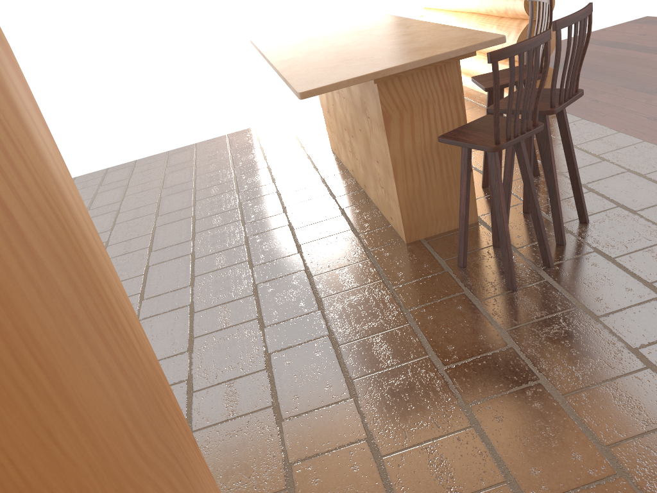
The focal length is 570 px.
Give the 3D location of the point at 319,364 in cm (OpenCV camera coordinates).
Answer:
(-5, 62, 300)

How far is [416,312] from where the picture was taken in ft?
10.5

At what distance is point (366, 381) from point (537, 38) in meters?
1.82

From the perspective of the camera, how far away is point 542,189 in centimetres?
419

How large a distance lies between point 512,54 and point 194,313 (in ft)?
8.06

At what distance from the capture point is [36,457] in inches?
23.2

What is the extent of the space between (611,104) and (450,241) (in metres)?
2.80

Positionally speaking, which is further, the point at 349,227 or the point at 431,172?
the point at 349,227

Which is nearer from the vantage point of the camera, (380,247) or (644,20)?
(380,247)

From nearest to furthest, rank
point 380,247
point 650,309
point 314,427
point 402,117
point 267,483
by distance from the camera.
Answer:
point 267,483 < point 314,427 < point 650,309 < point 402,117 < point 380,247

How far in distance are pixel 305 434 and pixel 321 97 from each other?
3936 mm

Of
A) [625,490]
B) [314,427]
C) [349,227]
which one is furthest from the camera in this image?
[349,227]

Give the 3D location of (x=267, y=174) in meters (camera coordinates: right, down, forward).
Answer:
(-0.63, -0.74, 5.89)

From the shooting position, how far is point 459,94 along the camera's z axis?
356cm

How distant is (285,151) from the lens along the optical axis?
21.2 ft

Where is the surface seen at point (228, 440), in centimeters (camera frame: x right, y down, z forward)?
(-47, 91, 266)

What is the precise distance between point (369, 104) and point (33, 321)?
340 centimetres

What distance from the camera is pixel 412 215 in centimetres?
385

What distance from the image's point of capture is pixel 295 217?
476 centimetres

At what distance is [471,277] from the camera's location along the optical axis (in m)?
3.39

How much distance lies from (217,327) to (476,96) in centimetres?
455

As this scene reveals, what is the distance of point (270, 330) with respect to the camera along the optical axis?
338 cm

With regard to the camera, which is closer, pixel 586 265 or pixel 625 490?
pixel 625 490
